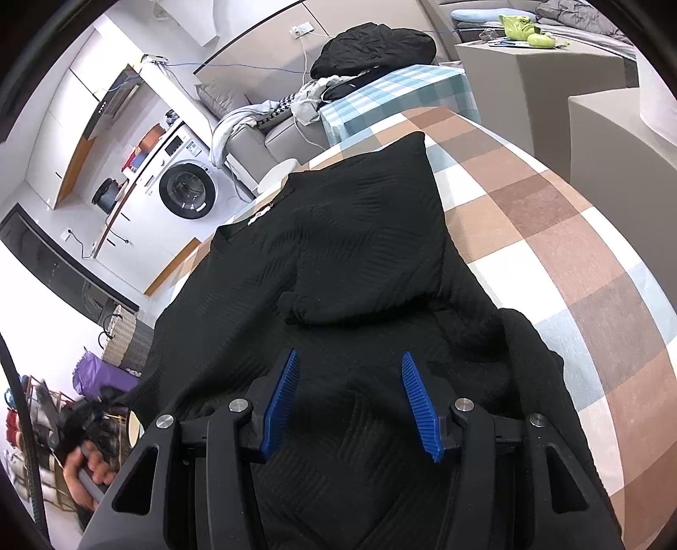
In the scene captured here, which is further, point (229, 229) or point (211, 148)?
point (211, 148)

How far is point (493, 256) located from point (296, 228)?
0.236 meters

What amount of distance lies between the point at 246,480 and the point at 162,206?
2662 millimetres

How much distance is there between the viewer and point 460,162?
0.255 m

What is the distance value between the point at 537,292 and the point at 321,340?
173 mm

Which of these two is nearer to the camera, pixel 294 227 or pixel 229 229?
pixel 294 227

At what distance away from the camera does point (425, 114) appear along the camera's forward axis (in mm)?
367

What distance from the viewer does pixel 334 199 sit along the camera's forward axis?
326 millimetres

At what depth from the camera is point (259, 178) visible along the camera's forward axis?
1.700m

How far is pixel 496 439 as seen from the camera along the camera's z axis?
64 millimetres

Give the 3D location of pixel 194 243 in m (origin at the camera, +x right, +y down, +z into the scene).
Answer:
(-1.576, -0.484, 2.258)

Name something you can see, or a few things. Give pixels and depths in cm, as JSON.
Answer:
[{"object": "black knit sweater", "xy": [338, 263], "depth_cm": 25.6}, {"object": "desk", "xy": [562, 237], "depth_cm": 15.5}]

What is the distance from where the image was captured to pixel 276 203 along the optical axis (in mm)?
427

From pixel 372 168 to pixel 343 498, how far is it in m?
0.351

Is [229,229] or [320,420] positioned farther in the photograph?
[229,229]

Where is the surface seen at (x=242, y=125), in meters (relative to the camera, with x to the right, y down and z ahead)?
(-0.753, -1.156, 1.422)

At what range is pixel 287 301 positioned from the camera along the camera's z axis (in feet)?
0.803

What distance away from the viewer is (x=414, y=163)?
272 mm
